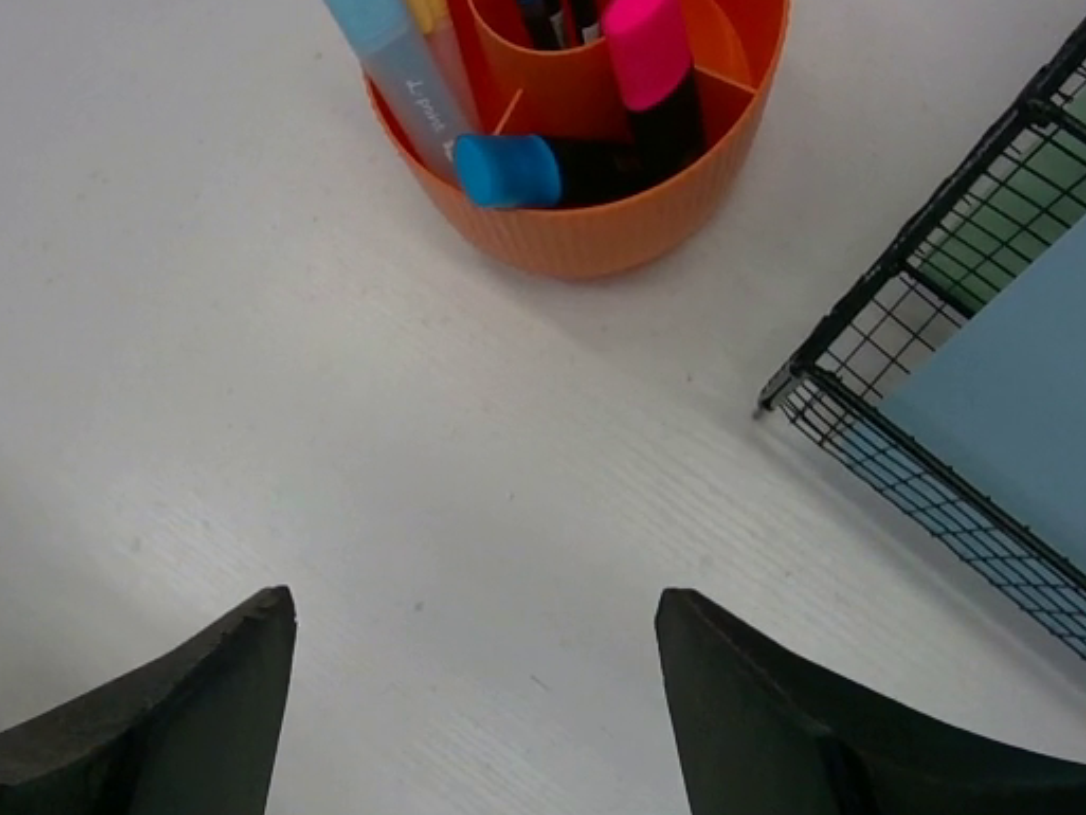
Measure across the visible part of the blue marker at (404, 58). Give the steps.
Real size ≈ 2.2 cm
Endpoints: (371, 78), (426, 46)
Size in the image = √((426 − 371)² + (78 − 46)²) = 64 px
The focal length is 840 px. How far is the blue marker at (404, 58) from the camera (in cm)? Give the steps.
Depth = focal length × real size / size in the image = 840 × 2.2 / 64 = 28.9 cm
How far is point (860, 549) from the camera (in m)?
0.342
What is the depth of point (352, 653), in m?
0.378
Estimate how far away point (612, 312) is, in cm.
36.9
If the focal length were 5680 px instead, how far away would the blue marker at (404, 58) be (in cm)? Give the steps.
Depth = focal length × real size / size in the image = 5680 × 2.2 / 64 = 195.3 cm
